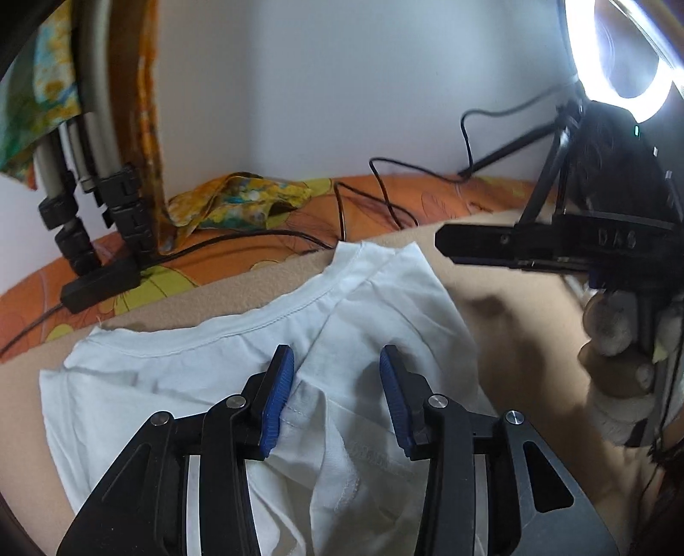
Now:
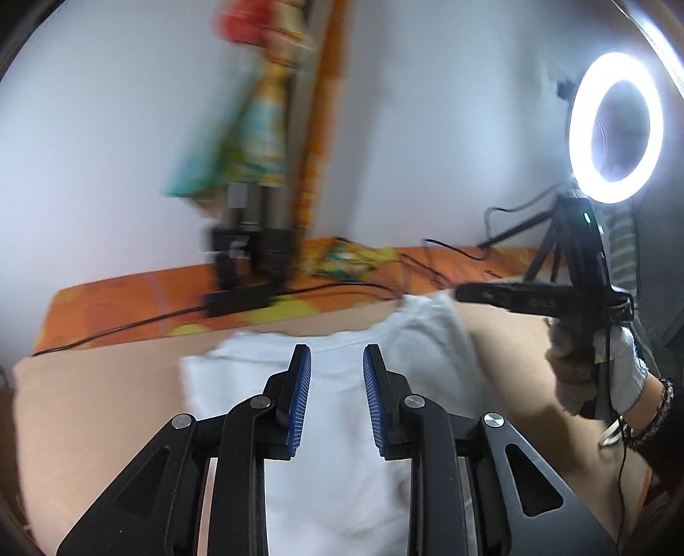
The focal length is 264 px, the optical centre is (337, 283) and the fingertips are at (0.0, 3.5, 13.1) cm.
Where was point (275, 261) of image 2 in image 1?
[126, 222]
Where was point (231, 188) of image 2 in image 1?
[40, 145]
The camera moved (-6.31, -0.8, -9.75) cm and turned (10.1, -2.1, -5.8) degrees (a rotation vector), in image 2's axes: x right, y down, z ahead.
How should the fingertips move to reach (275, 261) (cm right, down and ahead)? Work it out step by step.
Same point in image 1: (126, 222)
Lens distortion: too large to triangulate
Estimated depth ≈ 22.7 cm
Right of the camera = (x − centre x) × depth ÷ focal length = (275 − 337) × 22.7 ÷ 264 = -5.3 cm
Down from the camera = (y − centre y) × depth ÷ focal length = (261 − 283) × 22.7 ÷ 264 = -1.9 cm
Offset = (right, down, depth) − fingertips = (-5.3, -1.9, 22.7) − (0.0, 3.5, 13.1) = (-5.3, -5.4, 9.6) cm
Is that point where the fingertips would close? no
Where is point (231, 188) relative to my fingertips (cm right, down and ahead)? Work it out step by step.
Same point in image 1: (40, 145)
Lens distortion: too large to triangulate
Estimated depth ≈ 16.5 cm
Right of the camera ≈ -7.4 cm
Down from the camera ≈ -6.7 cm
Offset = (right, down, depth) − fingertips = (-7.4, -6.7, 16.5) − (0.0, 3.5, 13.1) = (-7.4, -10.2, 3.4) cm
Is that point where the fingertips would close? no
